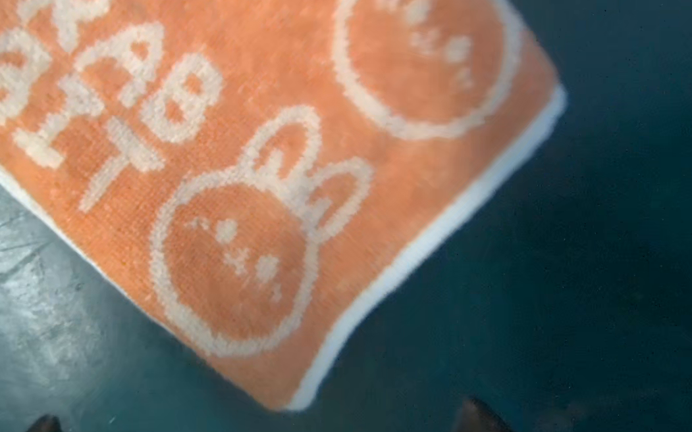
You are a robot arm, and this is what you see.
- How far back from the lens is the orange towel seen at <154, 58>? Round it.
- roughly 0.11 m
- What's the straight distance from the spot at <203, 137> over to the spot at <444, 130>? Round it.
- roughly 0.07 m
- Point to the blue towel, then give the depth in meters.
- not found
